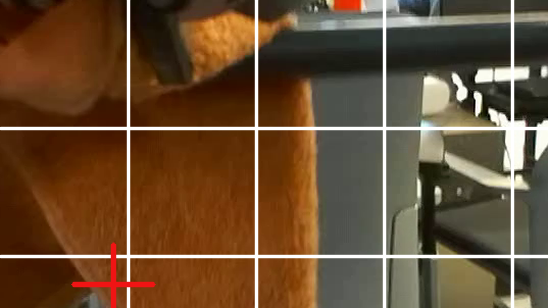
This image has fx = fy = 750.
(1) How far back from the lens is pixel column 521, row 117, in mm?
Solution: 1935 mm
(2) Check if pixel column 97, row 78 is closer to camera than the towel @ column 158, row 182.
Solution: yes
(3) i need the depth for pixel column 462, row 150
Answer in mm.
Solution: 1763 mm
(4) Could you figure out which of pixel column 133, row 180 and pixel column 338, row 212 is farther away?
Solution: pixel column 338, row 212
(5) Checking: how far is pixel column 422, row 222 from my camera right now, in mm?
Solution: 1342 mm
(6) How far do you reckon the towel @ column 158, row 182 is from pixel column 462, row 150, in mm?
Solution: 1622 mm
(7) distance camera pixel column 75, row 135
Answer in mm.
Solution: 214 mm
